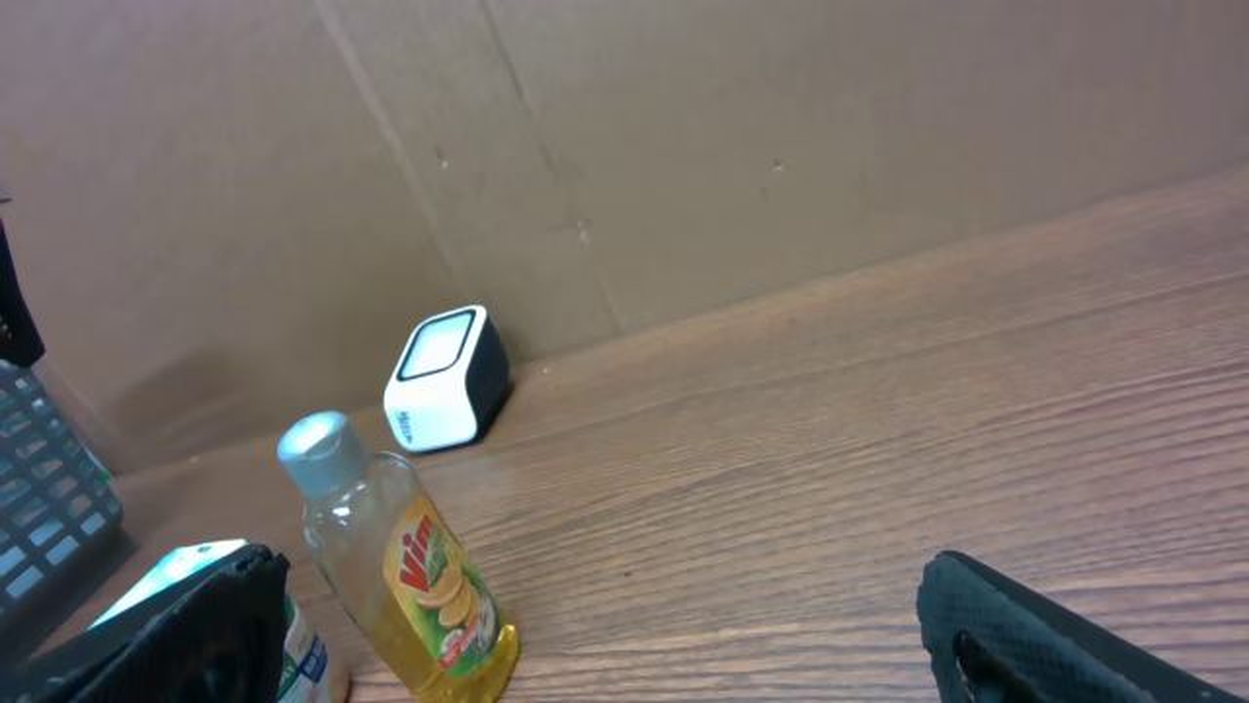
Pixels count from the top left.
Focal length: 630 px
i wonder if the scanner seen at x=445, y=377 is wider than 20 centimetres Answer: no
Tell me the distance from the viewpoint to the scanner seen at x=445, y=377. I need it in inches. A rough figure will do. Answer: Looks like 22 inches.
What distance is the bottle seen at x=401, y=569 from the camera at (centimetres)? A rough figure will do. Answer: I'd estimate 28 centimetres.
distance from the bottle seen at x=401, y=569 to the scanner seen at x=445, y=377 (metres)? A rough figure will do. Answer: Roughly 0.29 metres.
